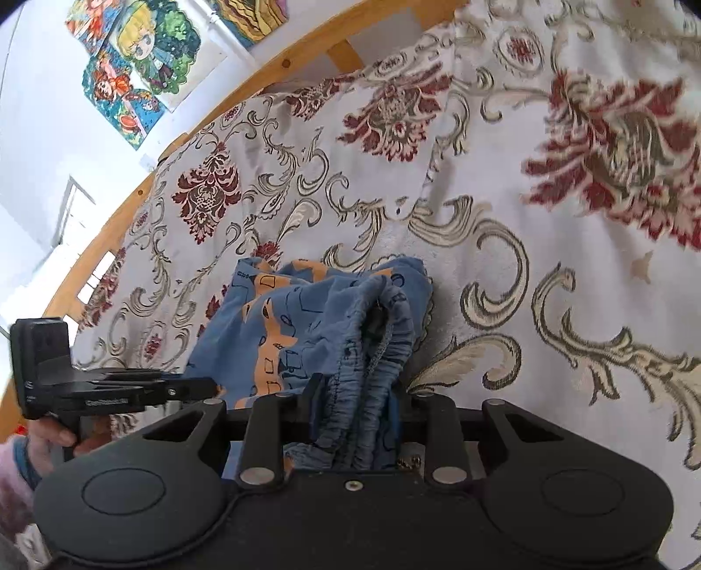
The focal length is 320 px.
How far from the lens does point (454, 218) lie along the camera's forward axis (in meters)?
0.223

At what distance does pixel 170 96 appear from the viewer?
67.3 centimetres

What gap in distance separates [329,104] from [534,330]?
49.8cm

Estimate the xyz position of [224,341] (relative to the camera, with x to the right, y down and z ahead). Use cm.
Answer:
(-11.0, 3.3, 25.7)

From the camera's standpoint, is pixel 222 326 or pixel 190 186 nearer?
pixel 222 326

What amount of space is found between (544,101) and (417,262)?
21.0 cm

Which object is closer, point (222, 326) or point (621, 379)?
point (621, 379)

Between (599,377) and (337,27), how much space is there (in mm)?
678

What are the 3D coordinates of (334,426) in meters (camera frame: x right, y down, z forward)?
(-0.008, 0.050, 0.125)

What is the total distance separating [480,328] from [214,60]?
84.7cm

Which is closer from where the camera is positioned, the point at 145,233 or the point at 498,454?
the point at 498,454

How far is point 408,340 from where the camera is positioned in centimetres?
13.5

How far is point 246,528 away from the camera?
0.042 meters

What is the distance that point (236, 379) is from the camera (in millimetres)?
241

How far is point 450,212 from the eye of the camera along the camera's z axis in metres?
0.228

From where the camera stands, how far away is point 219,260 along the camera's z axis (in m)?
0.441

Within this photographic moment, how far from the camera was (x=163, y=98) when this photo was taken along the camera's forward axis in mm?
677
